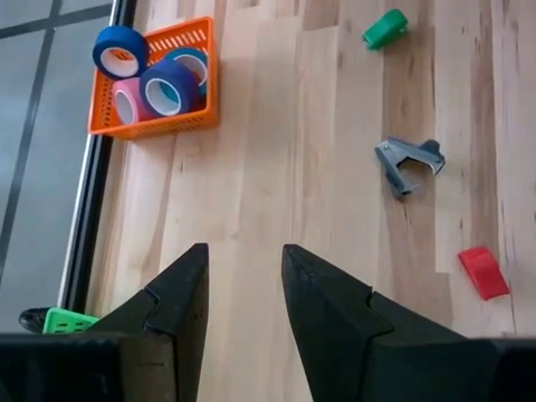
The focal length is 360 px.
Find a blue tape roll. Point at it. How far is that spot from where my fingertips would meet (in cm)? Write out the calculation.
Where the fingertips would meet: pixel (251, 267), depth: about 11.0 cm
Blue tape roll: pixel (117, 38), depth: about 38.9 cm
Forward = object depth - fingertip depth = 38.9 - 11.0 = 27.9 cm
Right of the fingertips: about -11.8 cm
Down from the fingertips: about -19.8 cm
Distance = sqrt(forward^2 + right^2 + down^2) = sqrt(27.9^2 + (-11.8)^2 + (-19.8)^2) = 36.2 cm
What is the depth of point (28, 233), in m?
1.688
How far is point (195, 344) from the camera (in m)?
0.079
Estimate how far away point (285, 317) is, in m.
0.338
